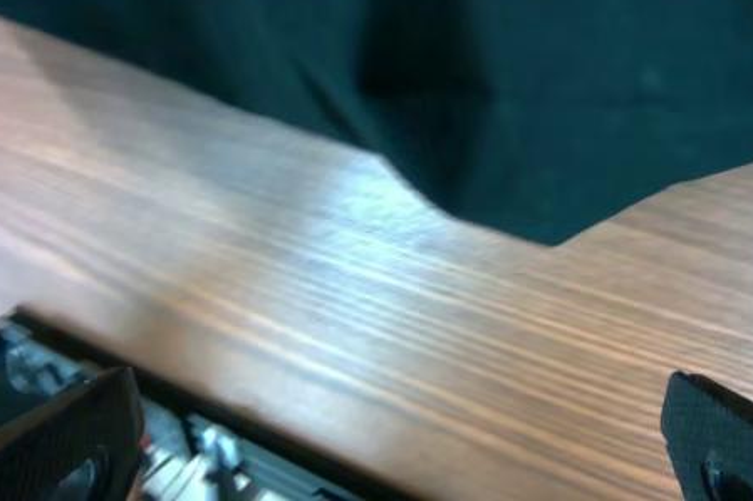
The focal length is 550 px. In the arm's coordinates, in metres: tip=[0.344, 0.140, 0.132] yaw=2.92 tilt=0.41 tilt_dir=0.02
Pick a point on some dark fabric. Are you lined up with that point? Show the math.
Dark fabric: at (547, 46)
Going straight down, the gripper lands at: (558, 123)
Error right in the image ≈ -0.007 m
Error up in the image ≈ 0.028 m
Image right, in the arm's axes = (cos(yaw), sin(yaw)) = (cos(2.92), sin(2.92)) = (-0.976, 0.220)
Image up, in the arm's axes = (-sin(yaw), cos(yaw)) = (-0.220, -0.976)
Move = error right · image right + error up · image up = -0.007 · (-0.976, 0.220) + 0.028 · (-0.220, -0.976) = (0.001, -0.029) m
Goal = tip + move = (0.344, 0.140) + (0.001, -0.029) = (0.345, 0.111) m
Length of the move = √(0.001² + (-0.029)²) = 0.029 m
Lined up (within 0.02 m)? 0.029 ≥ 0.02, so no
